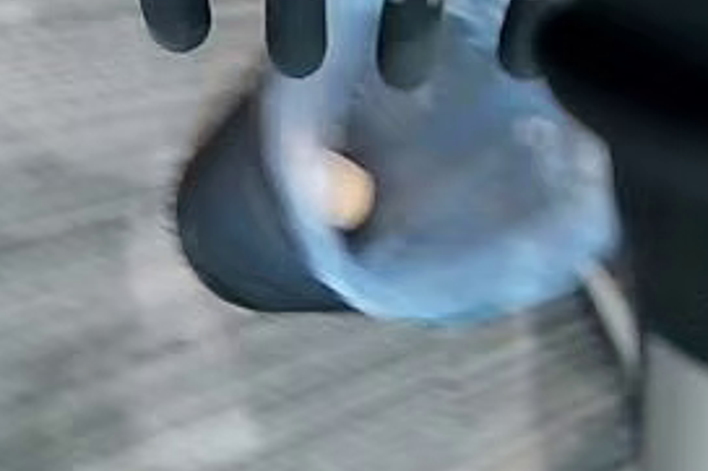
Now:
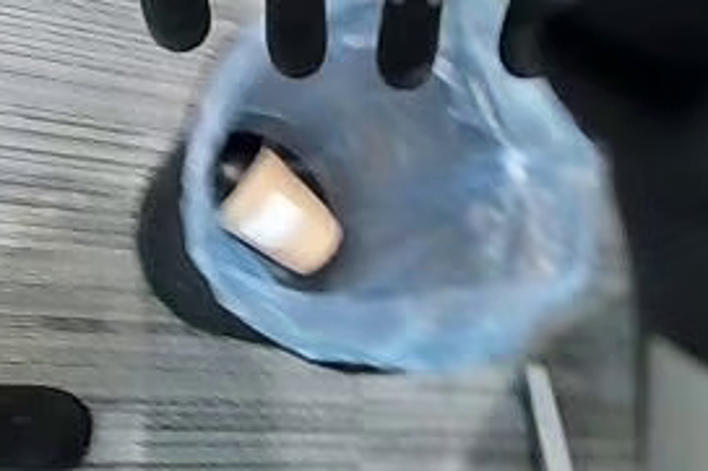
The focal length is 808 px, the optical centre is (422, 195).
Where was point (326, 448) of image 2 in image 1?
[417, 377]
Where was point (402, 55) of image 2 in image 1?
on the gripper
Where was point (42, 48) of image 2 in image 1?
[22, 100]
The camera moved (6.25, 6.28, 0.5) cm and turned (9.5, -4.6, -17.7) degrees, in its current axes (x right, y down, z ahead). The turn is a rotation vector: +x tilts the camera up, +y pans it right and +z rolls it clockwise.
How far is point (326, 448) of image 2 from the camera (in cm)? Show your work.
In image 1: (417, 377)
Lens distortion: small
Without the rotation = (417, 377) rotated by (-9.5, 4.6, 17.7) degrees = (403, 522)
Shift in x = 403 − 326 = 77 px
Pixels from centre = 403 − 422 = -19 px
Depth = (focal length × move right − pixels from centre × move ahead) ÷ shift = (808 × 6.25 − (-19) × 0.5) ÷ 77 = (5050 − (-9.5)) ÷ 77 = 5059.5 ÷ 77 = 65.7 cm
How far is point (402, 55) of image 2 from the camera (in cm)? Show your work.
In image 1: it moves with the camera, so can't triangulate
Depth ≈ 18.2 cm
